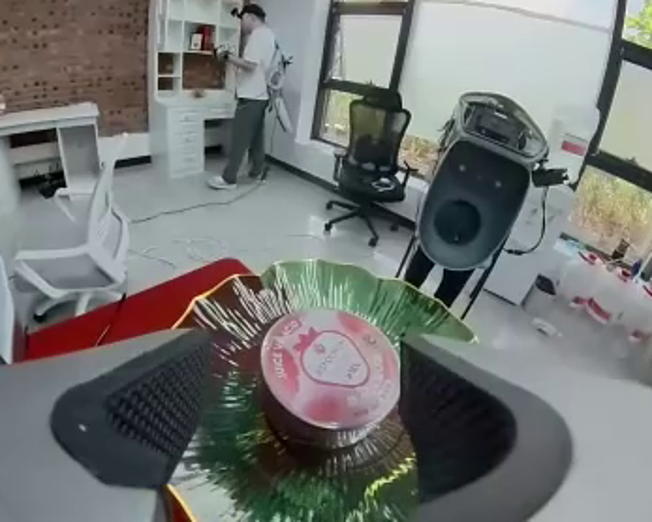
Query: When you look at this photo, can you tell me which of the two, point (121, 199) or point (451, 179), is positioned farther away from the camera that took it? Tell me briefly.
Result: Point (121, 199) is farther.
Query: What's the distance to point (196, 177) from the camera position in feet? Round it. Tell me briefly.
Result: 9 feet from the camera.
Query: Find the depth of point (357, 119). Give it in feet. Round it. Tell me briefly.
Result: 7 feet or so.
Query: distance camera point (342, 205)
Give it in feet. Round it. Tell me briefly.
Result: 9 feet, roughly.
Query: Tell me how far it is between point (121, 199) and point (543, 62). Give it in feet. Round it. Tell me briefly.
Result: The distance is about 12 feet.
